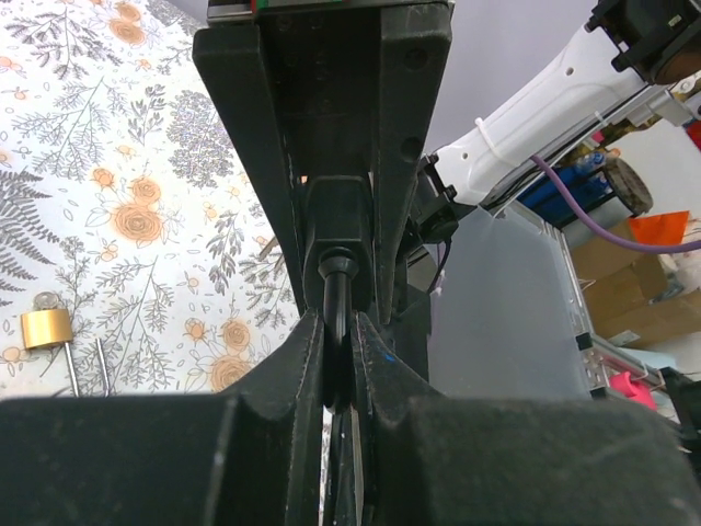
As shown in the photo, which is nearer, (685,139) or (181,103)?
(181,103)

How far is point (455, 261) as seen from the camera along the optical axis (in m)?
0.69

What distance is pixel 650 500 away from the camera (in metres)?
0.03

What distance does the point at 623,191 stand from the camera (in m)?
2.12

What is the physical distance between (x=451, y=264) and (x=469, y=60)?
1.074ft

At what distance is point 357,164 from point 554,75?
12.84 inches

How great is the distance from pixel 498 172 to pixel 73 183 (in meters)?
0.42

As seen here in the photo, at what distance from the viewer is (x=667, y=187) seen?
7.434ft

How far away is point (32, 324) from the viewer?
12.07 inches

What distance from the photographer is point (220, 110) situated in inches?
5.58

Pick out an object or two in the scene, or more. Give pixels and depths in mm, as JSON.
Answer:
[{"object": "small brass padlock", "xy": [44, 327], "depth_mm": 309}, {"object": "thin black key", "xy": [337, 312], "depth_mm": 128}]

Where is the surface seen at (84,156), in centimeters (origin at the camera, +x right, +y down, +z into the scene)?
(-24.6, -10.6, 40.8)

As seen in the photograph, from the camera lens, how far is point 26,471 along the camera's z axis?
0.03m

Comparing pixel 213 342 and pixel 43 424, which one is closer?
pixel 43 424

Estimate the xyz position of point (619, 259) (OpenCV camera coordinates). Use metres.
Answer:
(1.342, -0.038, 2.057)

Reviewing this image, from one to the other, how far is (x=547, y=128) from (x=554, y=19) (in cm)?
33.7

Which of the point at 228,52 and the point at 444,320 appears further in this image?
the point at 444,320

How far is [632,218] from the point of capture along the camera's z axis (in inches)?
84.57
